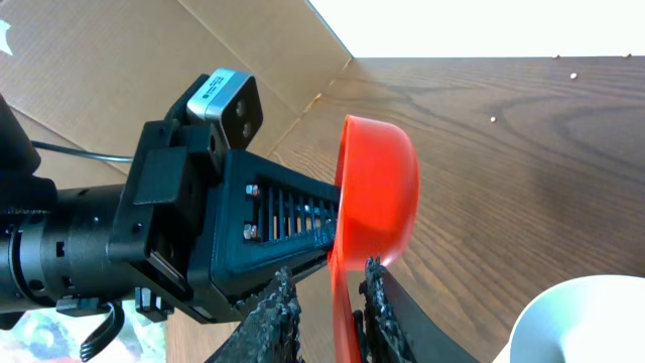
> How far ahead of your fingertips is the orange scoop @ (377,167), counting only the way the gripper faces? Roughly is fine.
approximately 4 centimetres
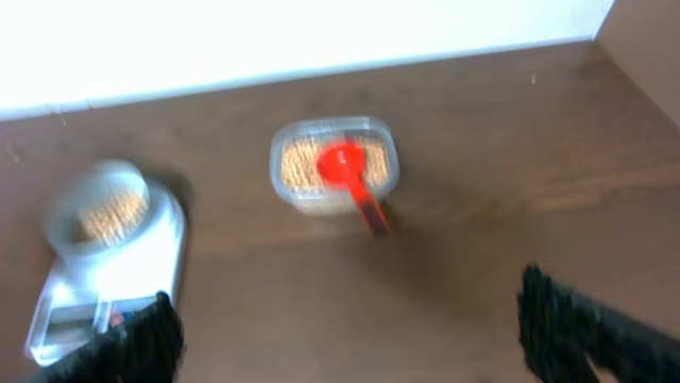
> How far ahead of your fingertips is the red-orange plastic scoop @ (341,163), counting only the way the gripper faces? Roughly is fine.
approximately 36 centimetres
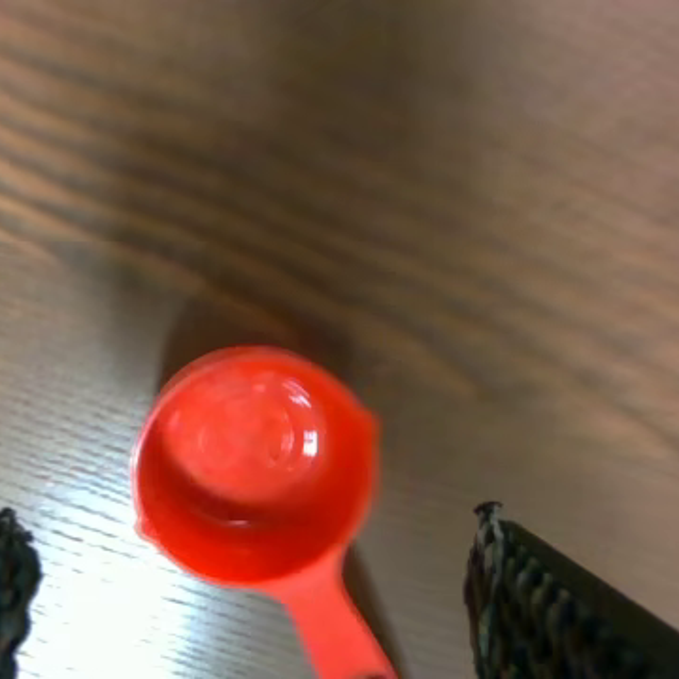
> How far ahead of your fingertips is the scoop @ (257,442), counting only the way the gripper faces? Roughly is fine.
approximately 8 centimetres
